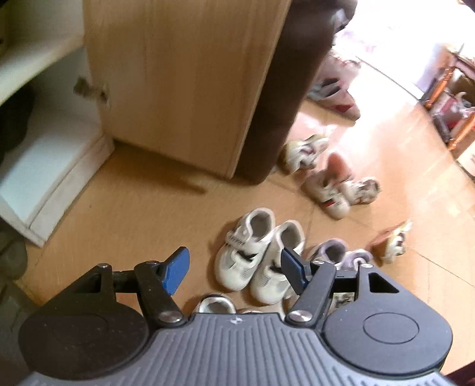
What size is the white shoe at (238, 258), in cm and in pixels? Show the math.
Actual size ≈ 15.0 cm
Opposite edges: (225, 286), (262, 208)
Size in pixels = √((262 - 225)² + (286 - 208)²) = 86 px
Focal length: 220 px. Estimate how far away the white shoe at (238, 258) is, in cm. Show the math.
Distance = focal length × actual size / size in pixels = 220 × 15.0 / 86 = 38.4 cm
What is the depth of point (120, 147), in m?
0.48
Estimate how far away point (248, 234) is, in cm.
35.8
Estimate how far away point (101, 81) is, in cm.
28.9
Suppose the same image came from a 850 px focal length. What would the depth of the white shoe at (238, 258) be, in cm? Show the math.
Distance = focal length × actual size / size in pixels = 850 × 15.0 / 86 = 148.3 cm
